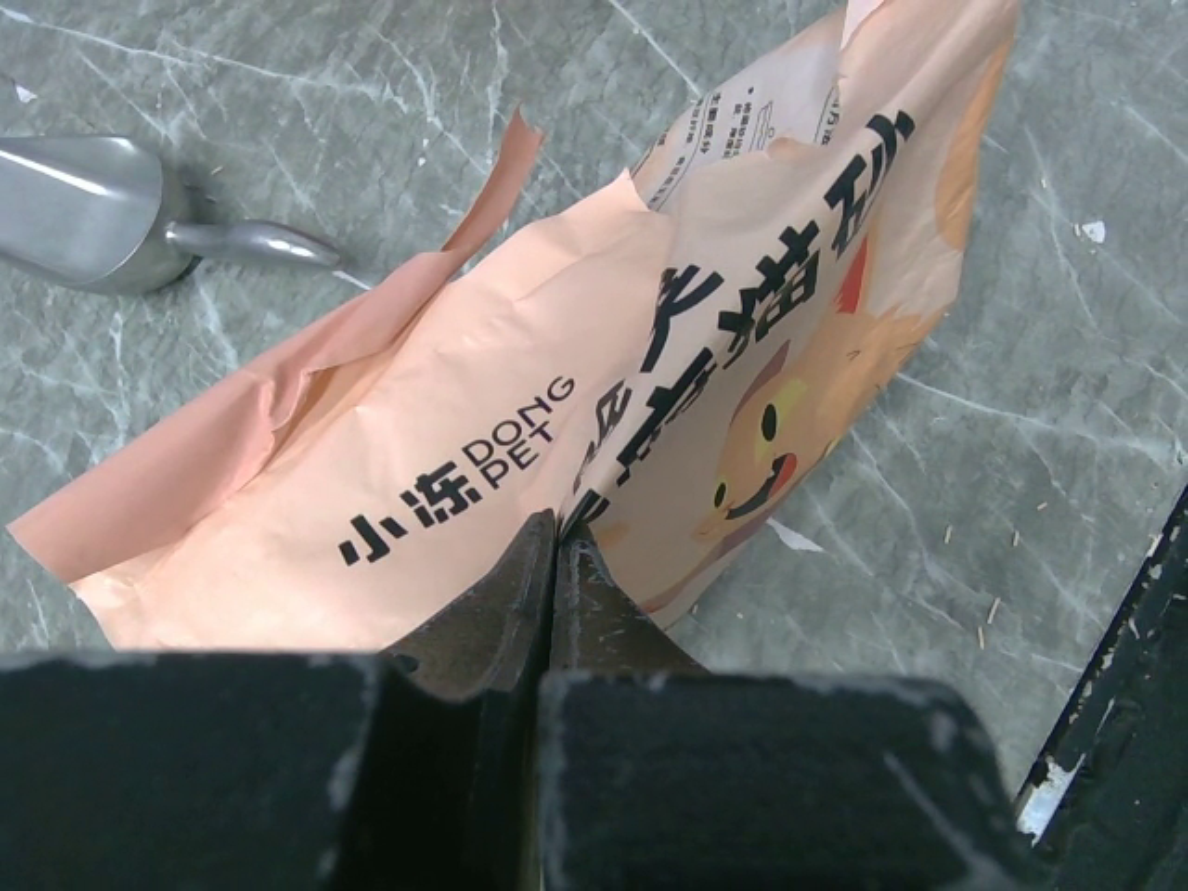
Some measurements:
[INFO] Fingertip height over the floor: 0.161 m
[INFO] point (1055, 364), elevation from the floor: 0.000 m
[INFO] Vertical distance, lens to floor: 0.308 m
